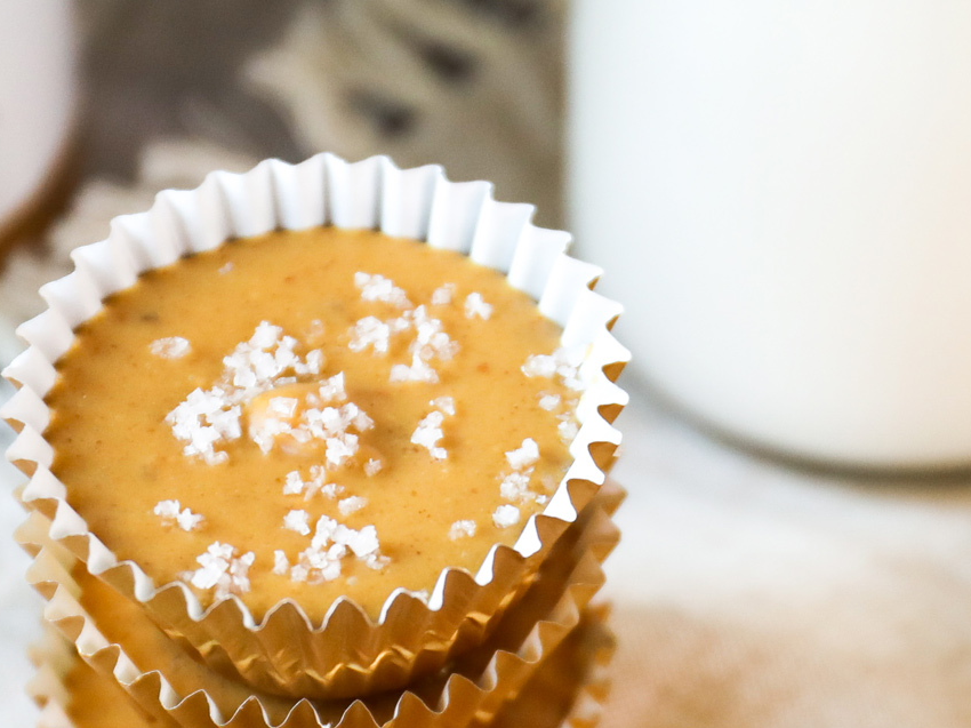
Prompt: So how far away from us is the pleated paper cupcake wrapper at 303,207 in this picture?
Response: 319 millimeters.

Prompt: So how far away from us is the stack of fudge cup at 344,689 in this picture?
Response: 298 millimeters.

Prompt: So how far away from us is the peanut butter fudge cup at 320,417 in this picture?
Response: 294 millimeters.

